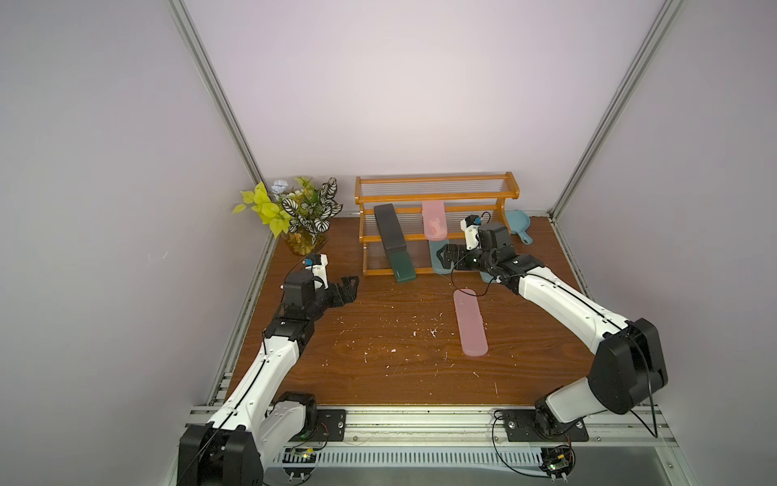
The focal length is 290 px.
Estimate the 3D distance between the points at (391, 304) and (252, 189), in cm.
58.8
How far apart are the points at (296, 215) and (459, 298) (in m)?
0.582
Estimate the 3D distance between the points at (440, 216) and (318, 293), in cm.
47.8
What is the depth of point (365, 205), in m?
1.021
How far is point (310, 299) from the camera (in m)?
0.651
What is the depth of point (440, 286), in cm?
101.4
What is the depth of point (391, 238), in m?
0.943
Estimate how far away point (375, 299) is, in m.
0.987
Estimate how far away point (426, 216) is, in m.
0.989
